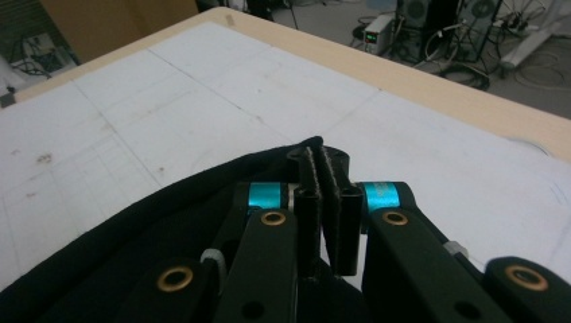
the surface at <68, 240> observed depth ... 25.5 cm.
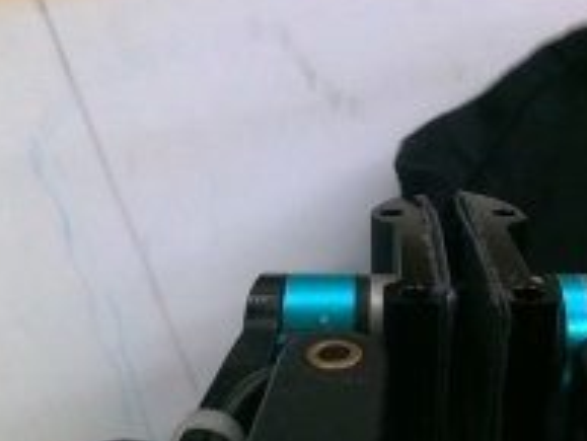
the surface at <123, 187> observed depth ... 15.5 cm.
